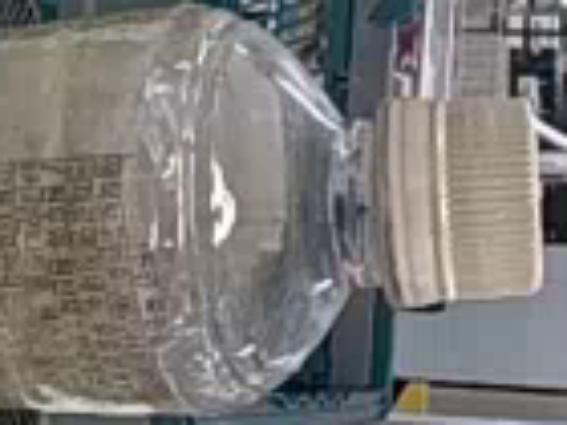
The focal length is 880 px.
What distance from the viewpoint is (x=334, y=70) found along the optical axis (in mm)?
585

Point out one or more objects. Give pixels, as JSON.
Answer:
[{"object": "clear bottle", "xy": [273, 212]}]

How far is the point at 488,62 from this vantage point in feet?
24.643

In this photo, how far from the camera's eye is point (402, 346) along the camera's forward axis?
2.324 m

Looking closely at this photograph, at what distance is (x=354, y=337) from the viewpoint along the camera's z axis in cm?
54.9

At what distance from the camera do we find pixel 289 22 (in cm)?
61.3
